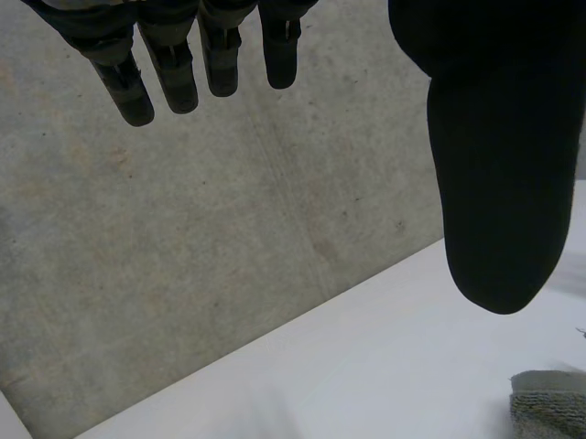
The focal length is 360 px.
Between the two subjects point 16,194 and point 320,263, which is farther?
point 320,263

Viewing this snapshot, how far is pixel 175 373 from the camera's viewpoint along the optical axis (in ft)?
2.185

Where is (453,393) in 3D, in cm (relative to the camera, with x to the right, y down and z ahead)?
(18.7, 20.1, 41.7)

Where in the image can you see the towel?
[554, 403]

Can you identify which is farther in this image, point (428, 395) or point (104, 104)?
point (104, 104)

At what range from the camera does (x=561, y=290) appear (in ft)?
1.664

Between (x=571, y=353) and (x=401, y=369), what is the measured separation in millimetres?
195

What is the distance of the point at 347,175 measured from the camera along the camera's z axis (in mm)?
737

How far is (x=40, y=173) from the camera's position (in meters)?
0.569

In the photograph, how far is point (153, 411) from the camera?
0.605 metres

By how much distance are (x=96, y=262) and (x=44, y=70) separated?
315 mm

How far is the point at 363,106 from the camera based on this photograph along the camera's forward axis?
2.404 feet

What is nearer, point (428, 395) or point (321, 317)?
point (428, 395)

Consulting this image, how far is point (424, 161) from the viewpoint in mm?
792

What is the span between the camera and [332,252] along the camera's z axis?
29.27 inches

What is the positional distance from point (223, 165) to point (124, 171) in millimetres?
167

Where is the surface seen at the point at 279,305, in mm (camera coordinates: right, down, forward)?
(-28, 165, 718)

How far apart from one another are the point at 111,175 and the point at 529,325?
0.668 meters
